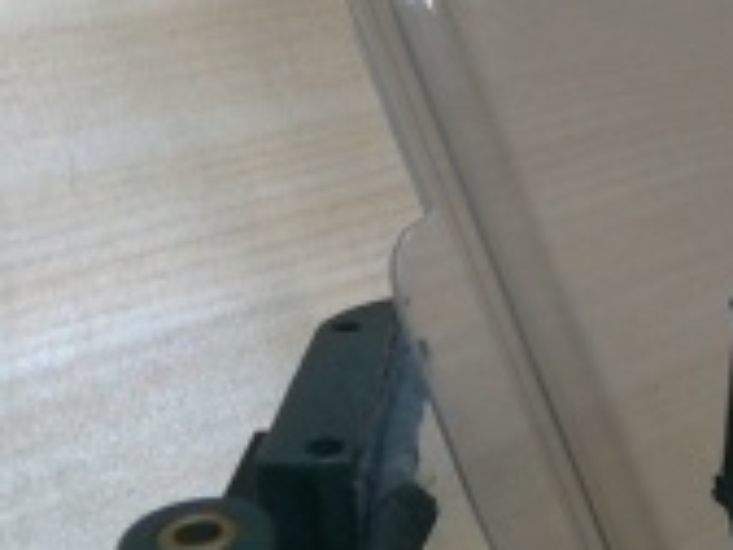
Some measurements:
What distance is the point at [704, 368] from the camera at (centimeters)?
14.2 cm from the camera.
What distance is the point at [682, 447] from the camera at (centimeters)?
13.0 cm from the camera.
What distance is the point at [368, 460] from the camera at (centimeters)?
7.8 cm from the camera.
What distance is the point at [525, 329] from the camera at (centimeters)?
13.1 cm from the camera.
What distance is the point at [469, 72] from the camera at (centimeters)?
15.9 cm from the camera.
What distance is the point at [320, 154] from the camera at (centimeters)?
14.4 cm from the camera.
